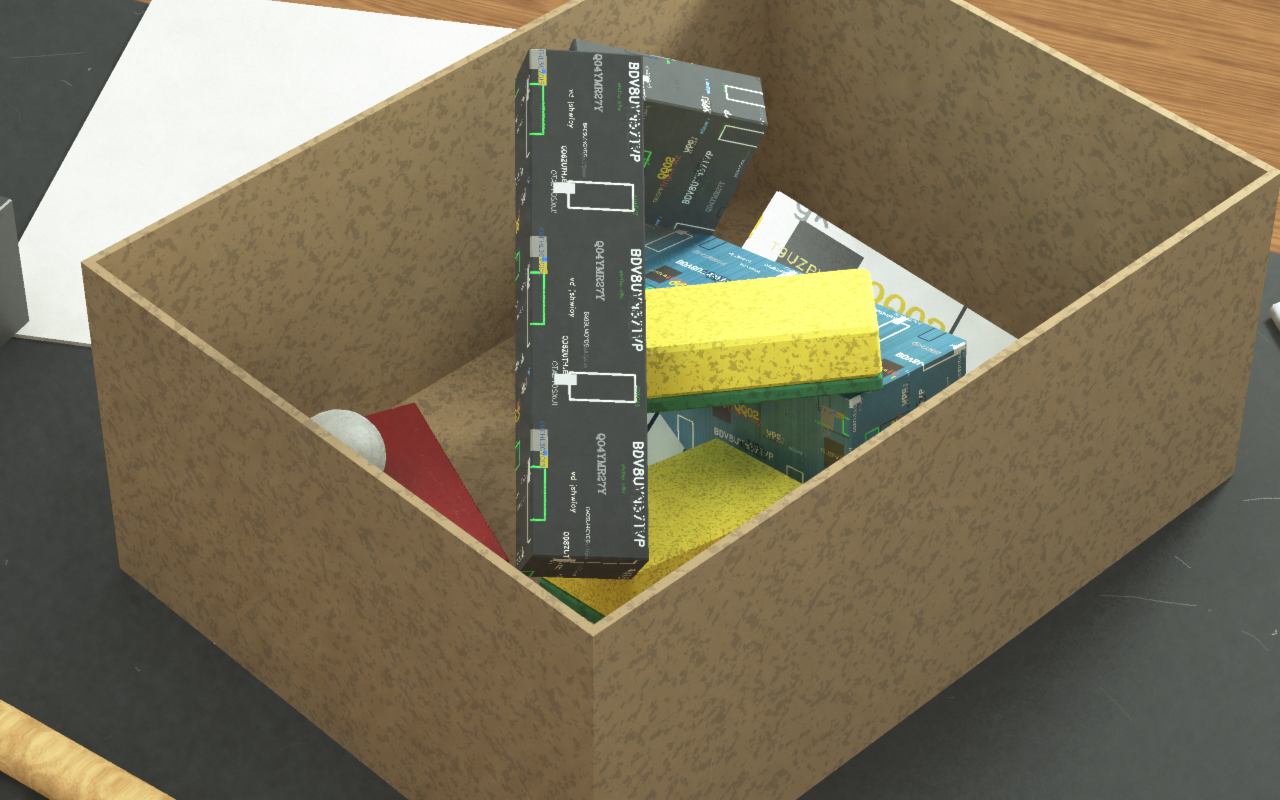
The range offset of pixel [1045, 147] beyond the box at [580, 316] is 0.21 metres.
The sponge at [761, 340] appears at a camera distance of 1.34 metres.
From the lens, pixel [1115, 69] is about 2.95 metres away.
The distance between the lens and pixel [290, 356] is 1.48 metres.
From the lens, pixel [326, 155] is about 1.44 metres away.
The estimated depth of pixel [717, 258] from the camera is 1.47 metres.
